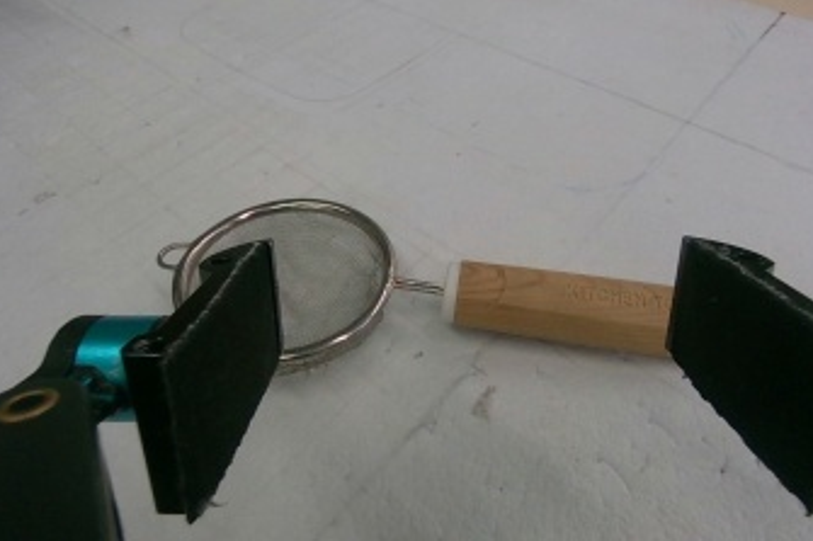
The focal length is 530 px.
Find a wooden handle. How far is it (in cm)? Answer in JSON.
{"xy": [576, 309], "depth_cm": 15.2}
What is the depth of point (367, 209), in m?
0.20
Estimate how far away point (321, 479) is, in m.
0.14
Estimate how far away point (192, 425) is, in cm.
6.7
